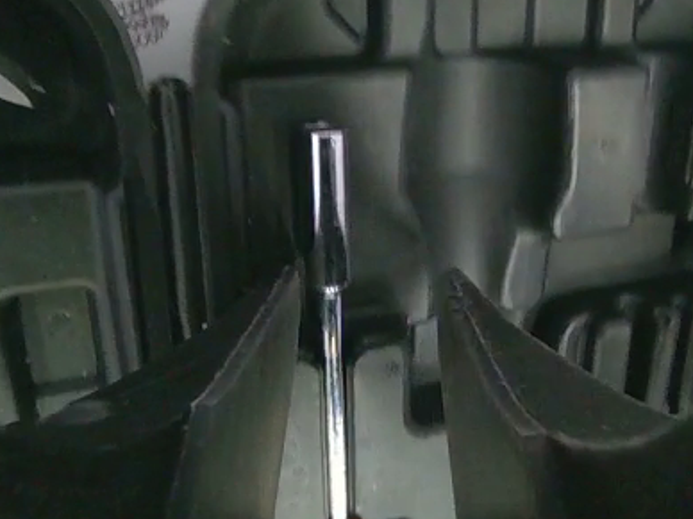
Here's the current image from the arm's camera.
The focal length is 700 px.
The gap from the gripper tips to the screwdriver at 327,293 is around 1 cm.
